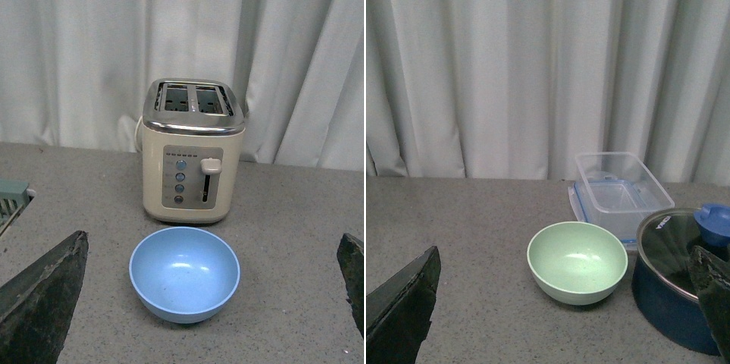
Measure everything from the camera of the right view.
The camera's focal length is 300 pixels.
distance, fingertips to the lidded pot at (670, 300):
12 inches
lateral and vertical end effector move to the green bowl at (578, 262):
2 inches to the right / 10 inches down
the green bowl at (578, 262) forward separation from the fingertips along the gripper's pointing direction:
11 inches
